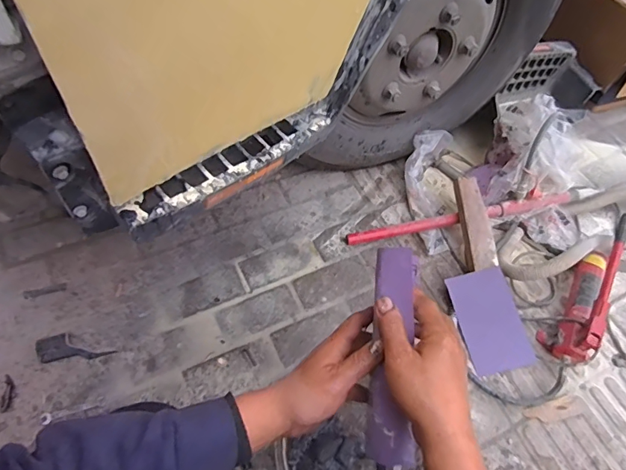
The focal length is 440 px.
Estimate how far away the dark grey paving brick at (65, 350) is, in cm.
93.7
